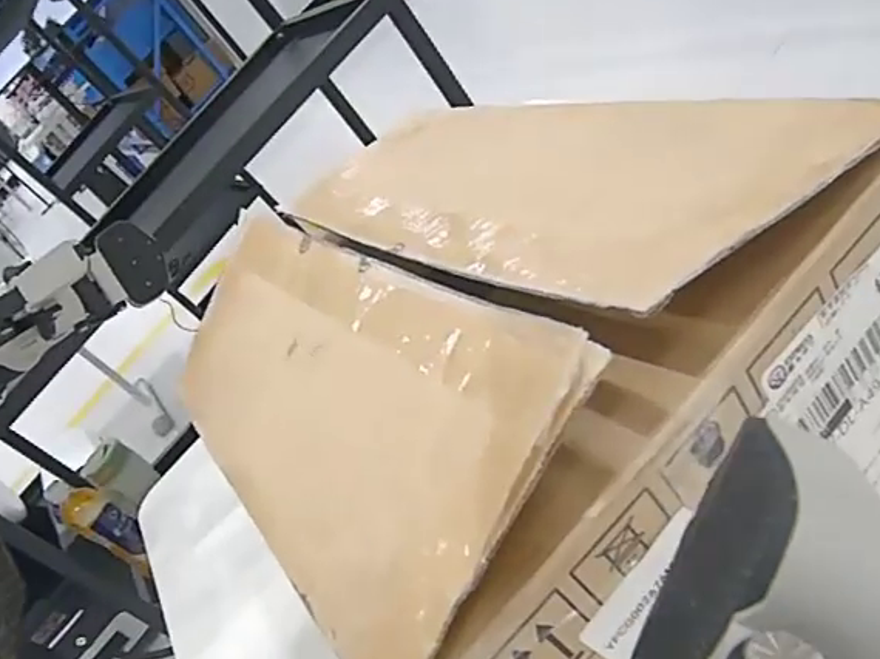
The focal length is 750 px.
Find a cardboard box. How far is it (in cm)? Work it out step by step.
Pixel: (474, 395)
Edge pixels: (322, 632), (865, 101)
Apparent size = √((865 − 322)² + (632 − 101)²) = 759 px
Real size ≈ 24.3 cm
Depth = focal length × real size / apparent size = 750 × 24.3 / 759 = 24.0 cm
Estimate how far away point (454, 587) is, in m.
0.204
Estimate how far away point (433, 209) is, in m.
0.348
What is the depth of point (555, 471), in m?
0.226
